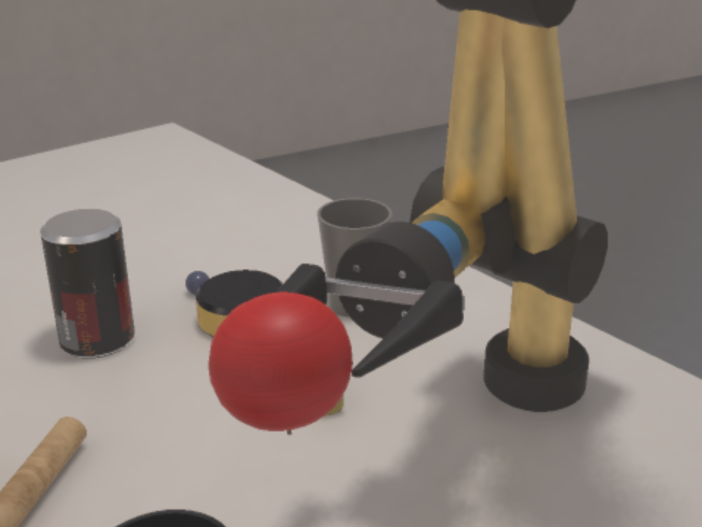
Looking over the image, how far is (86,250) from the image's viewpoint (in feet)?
2.559

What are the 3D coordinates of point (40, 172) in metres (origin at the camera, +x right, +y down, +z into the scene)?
(-0.409, -0.121, 1.222)

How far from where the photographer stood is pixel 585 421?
0.737 metres

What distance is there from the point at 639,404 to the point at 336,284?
32.3 cm

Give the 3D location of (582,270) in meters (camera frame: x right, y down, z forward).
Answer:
(0.184, 0.006, 0.695)

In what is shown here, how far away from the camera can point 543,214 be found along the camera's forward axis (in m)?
0.660

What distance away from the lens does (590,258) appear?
70.2 centimetres

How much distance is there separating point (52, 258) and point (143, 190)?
0.393 metres

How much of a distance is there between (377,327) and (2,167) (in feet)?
2.690

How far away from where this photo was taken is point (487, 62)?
0.572m

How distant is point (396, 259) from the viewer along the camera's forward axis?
0.575 m

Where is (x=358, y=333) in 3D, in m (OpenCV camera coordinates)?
(0.008, 0.067, 0.863)

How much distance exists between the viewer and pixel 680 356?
2.283 metres

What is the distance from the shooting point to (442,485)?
675mm

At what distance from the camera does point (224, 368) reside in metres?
0.467
